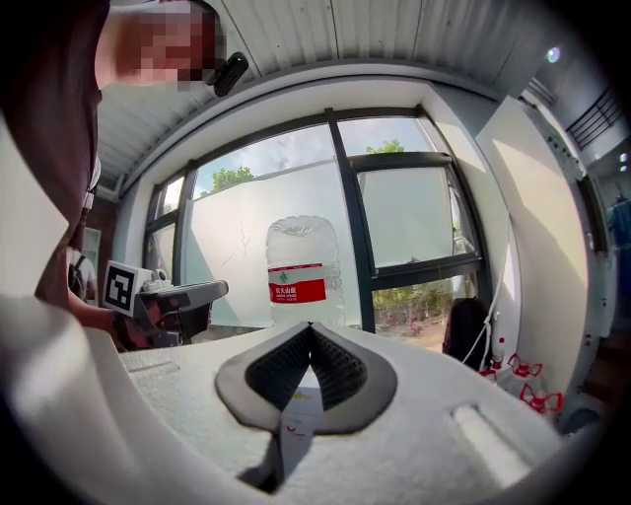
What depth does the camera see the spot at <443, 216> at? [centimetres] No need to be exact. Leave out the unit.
84
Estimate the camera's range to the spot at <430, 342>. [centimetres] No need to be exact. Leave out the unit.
75
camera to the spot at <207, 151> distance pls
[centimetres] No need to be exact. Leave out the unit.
130
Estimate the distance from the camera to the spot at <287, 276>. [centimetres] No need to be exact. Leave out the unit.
39
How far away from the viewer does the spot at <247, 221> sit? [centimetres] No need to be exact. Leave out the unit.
113
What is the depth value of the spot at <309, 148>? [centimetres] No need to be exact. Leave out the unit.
112
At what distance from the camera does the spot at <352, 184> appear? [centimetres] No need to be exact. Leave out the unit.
92
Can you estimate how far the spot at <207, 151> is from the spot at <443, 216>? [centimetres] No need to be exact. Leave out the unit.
228
